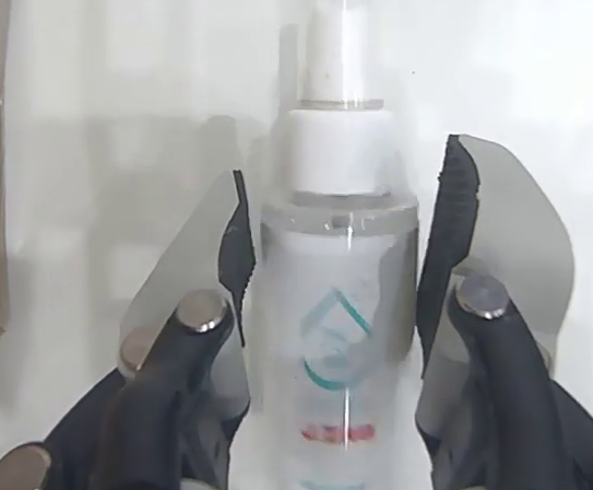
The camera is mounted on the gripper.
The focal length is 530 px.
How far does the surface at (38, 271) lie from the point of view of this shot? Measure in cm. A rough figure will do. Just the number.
18
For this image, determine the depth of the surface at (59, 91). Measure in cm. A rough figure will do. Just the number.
17
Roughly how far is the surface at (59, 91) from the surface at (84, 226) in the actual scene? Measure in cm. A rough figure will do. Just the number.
4
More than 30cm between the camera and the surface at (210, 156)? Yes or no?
No
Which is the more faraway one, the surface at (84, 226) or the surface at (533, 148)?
surface at (84, 226)
